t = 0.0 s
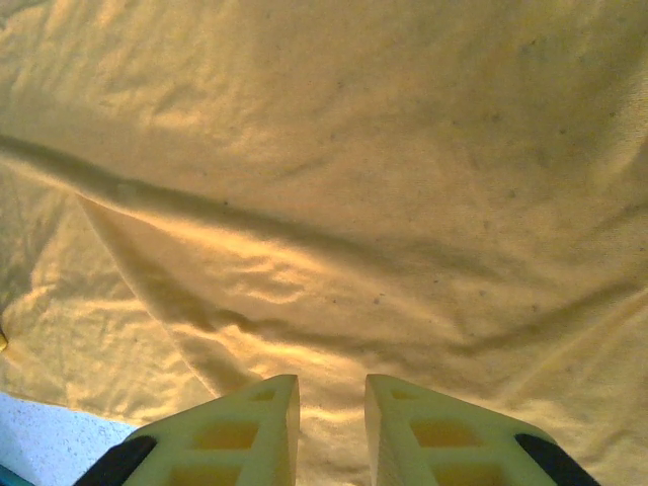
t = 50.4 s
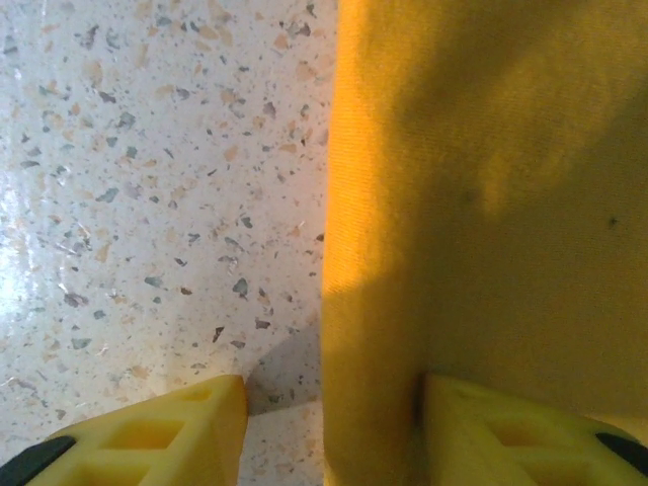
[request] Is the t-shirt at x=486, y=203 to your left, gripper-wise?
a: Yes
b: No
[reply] b: No
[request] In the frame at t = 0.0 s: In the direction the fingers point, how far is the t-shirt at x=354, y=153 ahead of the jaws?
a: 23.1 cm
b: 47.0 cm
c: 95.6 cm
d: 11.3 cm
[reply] d: 11.3 cm
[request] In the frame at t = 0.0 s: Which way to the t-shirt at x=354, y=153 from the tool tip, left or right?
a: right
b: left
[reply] a: right
